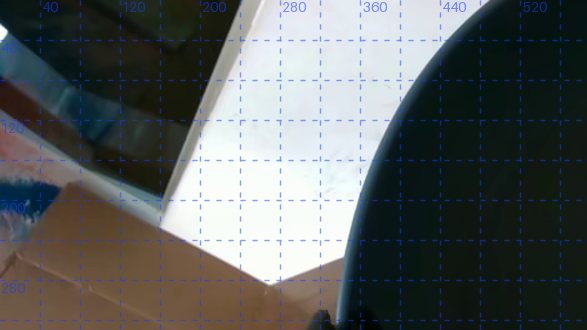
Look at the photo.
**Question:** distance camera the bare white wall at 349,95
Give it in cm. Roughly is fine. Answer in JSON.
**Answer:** {"value_cm": 49}

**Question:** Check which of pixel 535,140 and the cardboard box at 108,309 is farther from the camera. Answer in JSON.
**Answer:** {"value": "cardboard box at 108,309"}

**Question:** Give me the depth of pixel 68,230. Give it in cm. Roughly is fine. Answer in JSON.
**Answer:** {"value_cm": 114}

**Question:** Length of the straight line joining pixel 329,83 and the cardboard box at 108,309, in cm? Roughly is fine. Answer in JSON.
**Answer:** {"value_cm": 91}

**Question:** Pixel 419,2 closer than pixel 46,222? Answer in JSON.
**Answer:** {"value": true}

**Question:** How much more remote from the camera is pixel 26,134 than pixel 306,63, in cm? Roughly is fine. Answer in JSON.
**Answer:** {"value_cm": 71}

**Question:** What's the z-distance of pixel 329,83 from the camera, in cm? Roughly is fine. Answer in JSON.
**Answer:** {"value_cm": 49}

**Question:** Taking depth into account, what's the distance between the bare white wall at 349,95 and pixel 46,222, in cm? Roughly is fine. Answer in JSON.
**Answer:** {"value_cm": 96}

